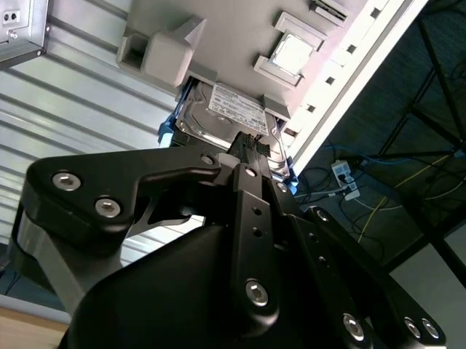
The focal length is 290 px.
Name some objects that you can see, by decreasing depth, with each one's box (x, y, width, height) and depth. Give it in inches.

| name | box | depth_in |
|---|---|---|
| white power strip | [331, 160, 29, 41] | 51.7 |
| metal bracket box | [0, 0, 49, 70] | 11.7 |
| blue cable | [158, 77, 36, 71] | 8.0 |

